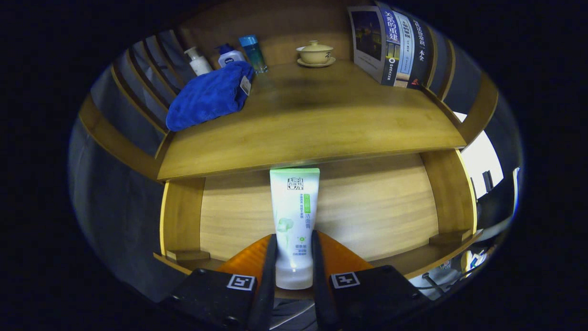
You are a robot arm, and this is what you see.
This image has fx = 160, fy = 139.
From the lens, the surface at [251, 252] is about 100 millimetres away.
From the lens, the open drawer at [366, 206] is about 251 millimetres away.
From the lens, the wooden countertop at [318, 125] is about 199 millimetres away.
